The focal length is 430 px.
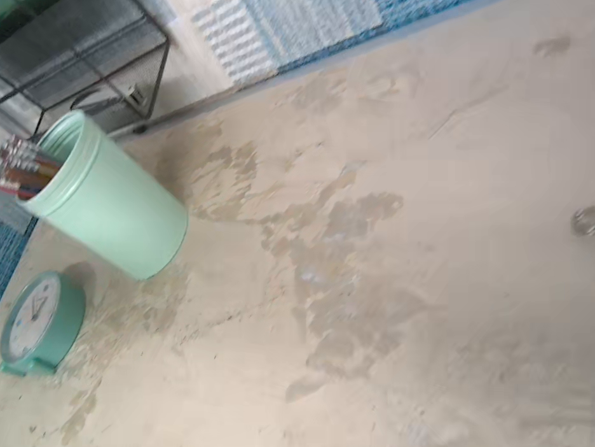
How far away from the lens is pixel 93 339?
0.462 meters

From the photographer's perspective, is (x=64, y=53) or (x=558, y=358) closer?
(x=558, y=358)

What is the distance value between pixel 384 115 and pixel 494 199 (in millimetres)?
132

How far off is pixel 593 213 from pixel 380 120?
0.588ft

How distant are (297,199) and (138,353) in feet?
0.723

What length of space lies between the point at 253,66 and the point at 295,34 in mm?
70

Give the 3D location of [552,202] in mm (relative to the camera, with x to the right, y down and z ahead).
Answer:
(156, -11, 321)

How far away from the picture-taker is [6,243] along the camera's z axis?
0.702 metres

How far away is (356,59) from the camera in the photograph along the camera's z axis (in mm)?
492

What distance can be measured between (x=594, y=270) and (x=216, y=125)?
1.356ft

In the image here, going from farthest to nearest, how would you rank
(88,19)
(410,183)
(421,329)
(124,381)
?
(88,19) > (124,381) > (410,183) > (421,329)

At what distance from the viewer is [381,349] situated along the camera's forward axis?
0.316 meters

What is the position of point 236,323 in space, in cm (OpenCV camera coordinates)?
(-5.7, 8.5, 38.3)

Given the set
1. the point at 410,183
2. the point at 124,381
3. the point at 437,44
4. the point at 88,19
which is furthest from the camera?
the point at 88,19

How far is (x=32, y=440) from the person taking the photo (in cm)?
42.3

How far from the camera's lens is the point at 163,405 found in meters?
0.371

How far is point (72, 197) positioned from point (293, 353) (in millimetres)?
240

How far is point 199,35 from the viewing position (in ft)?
1.815

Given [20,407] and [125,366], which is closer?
[125,366]

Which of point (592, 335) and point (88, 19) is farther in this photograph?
point (88, 19)

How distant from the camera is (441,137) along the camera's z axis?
1.276ft

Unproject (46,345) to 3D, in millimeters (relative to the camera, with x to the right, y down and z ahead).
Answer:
(-298, 135, 451)

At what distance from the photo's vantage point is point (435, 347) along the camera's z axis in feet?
0.992
